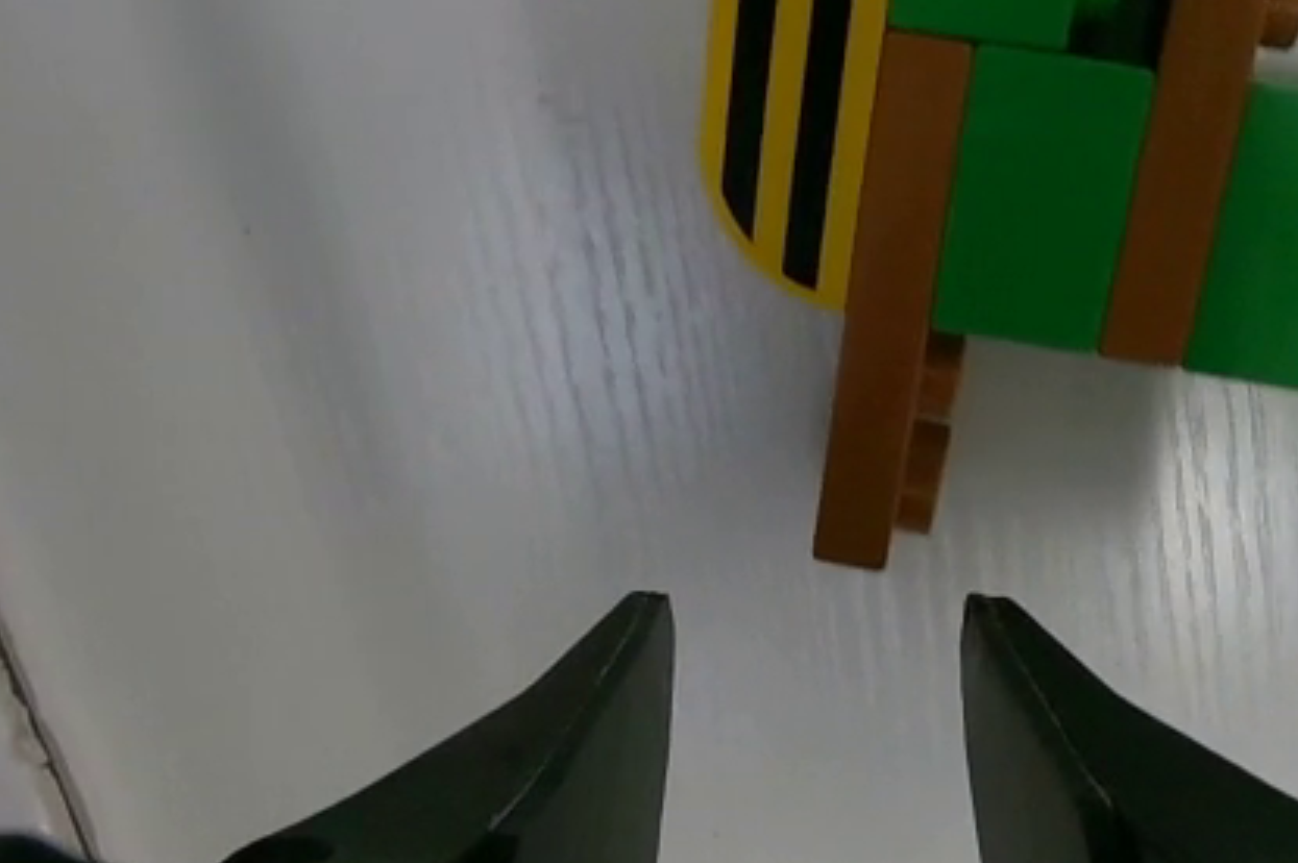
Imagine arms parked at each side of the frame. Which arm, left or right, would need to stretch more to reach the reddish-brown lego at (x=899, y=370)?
Left
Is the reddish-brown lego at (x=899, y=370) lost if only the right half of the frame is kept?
No
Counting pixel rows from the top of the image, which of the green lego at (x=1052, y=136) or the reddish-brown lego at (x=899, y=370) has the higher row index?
The reddish-brown lego
